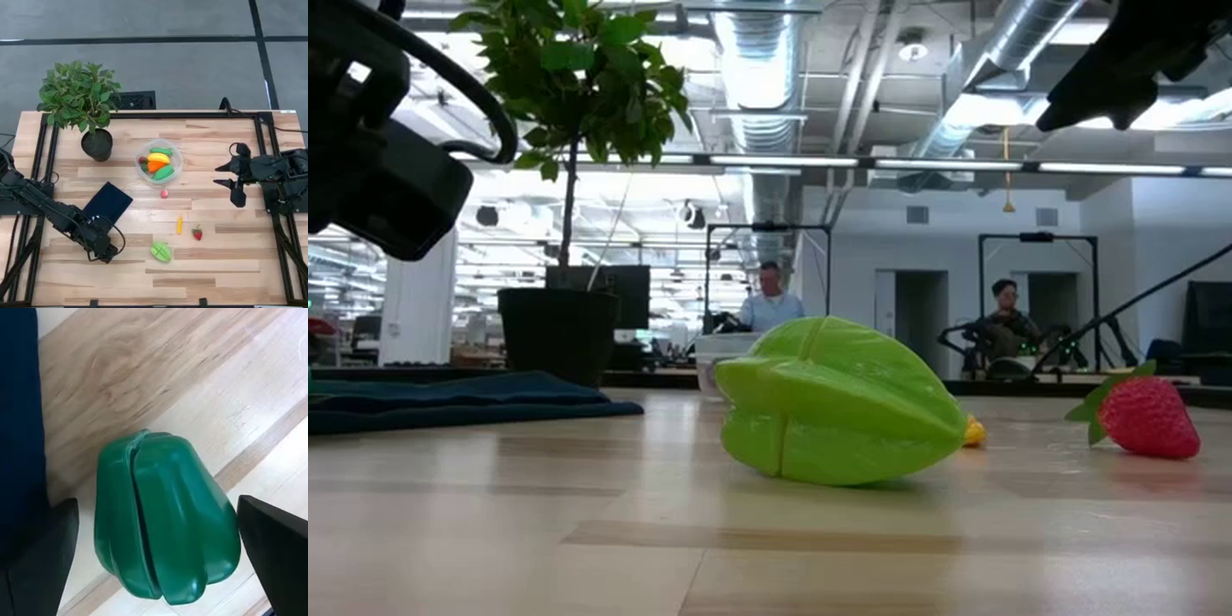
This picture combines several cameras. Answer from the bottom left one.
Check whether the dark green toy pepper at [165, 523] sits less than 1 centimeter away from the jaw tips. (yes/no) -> no
